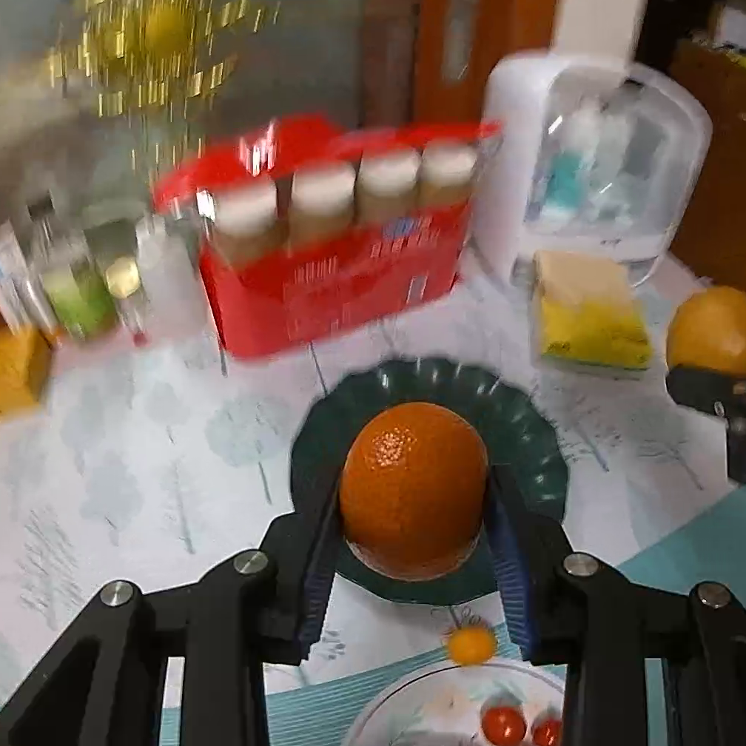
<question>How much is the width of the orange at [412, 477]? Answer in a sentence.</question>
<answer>A grasp on the orange at [412, 477] requires a jaw opening of about 3.5cm.</answer>
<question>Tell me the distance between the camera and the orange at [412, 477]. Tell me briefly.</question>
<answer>The orange at [412, 477] appears at a camera distance of 10.0cm.</answer>
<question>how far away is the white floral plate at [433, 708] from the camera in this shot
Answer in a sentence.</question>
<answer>Relative to the camera, the white floral plate at [433, 708] sits at a depth of 26.6cm.</answer>
